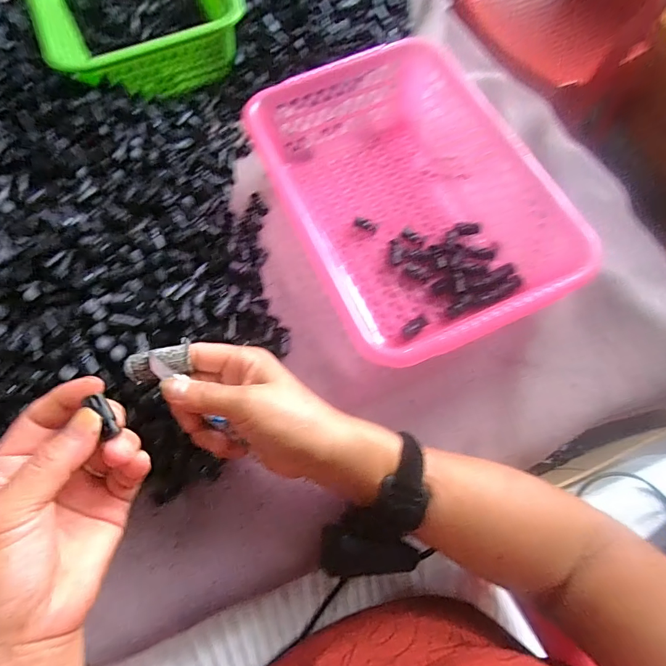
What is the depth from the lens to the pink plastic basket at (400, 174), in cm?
37.4
